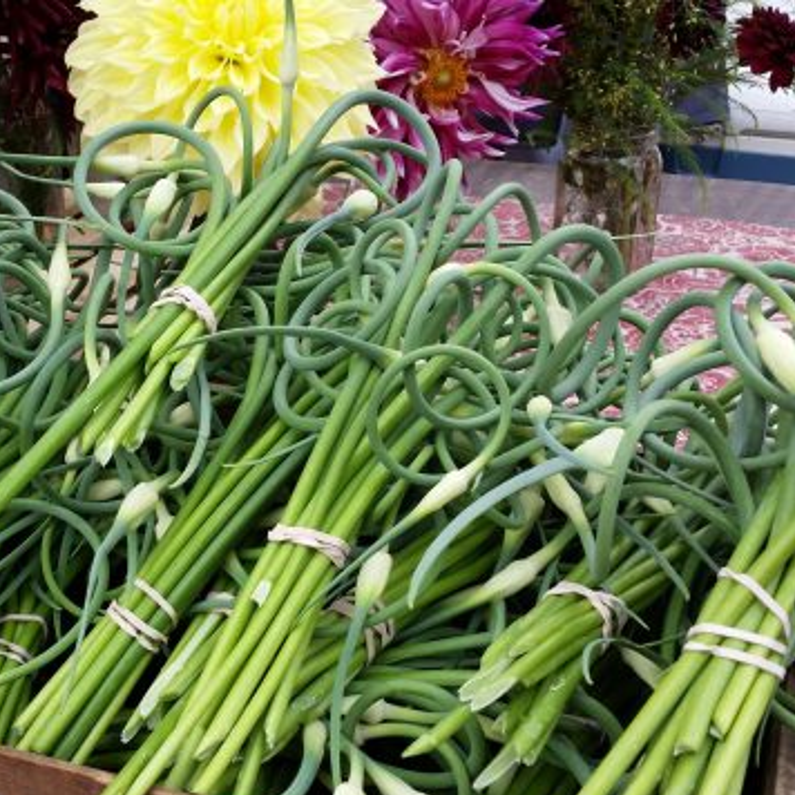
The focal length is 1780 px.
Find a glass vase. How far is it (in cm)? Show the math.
Location: (612, 190)
Edges: (590, 139), (646, 264)
Span in the image = sqrt((646 - 590)**2 + (264 - 139)**2) = 137 px
Actual span ~ 9.9 cm
Depth = focal length * actual span / span in the image = 1780 * 9.9 / 137 = 128.6 cm
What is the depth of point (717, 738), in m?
0.652
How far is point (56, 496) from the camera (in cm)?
79.4
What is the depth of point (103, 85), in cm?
95.5
